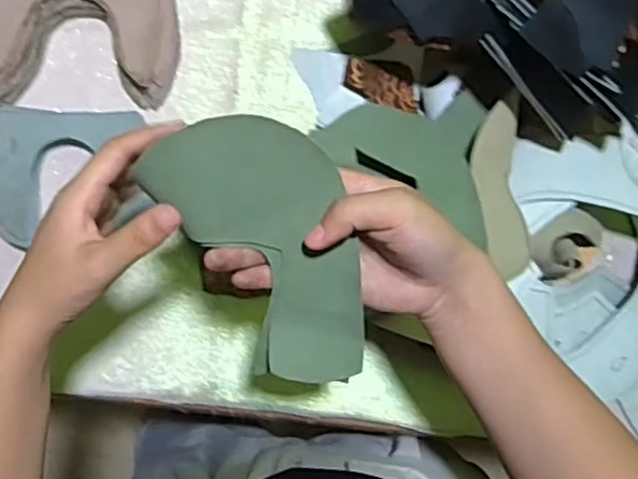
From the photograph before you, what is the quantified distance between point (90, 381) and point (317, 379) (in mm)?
246

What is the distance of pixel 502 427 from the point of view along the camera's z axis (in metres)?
0.381

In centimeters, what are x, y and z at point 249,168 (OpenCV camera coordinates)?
(-3.5, -3.5, 32.5)

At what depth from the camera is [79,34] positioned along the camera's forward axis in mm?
588

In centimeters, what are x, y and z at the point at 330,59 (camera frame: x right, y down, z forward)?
(0.9, -15.8, 58.2)

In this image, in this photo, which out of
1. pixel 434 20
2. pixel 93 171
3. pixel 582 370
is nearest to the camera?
pixel 93 171

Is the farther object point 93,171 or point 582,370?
point 582,370

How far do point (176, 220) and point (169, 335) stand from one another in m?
0.254

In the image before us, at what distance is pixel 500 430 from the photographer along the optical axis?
1.255 ft

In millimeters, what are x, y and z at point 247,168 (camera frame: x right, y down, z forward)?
(-36, -35, 325)

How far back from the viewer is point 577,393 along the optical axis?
0.379 metres

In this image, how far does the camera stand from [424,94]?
57.1 cm

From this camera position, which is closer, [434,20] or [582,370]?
[434,20]

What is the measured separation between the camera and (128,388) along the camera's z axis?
1.797ft

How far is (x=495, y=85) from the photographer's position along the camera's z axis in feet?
1.763

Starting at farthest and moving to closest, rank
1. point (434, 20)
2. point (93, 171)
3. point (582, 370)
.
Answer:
1. point (582, 370)
2. point (434, 20)
3. point (93, 171)

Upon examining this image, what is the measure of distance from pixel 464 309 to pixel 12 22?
44.4 centimetres

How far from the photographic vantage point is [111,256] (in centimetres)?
33.3

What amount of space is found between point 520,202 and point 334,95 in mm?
181

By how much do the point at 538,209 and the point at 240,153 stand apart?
0.978 feet

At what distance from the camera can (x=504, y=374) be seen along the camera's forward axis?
0.374 meters

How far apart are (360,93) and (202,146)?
0.288m
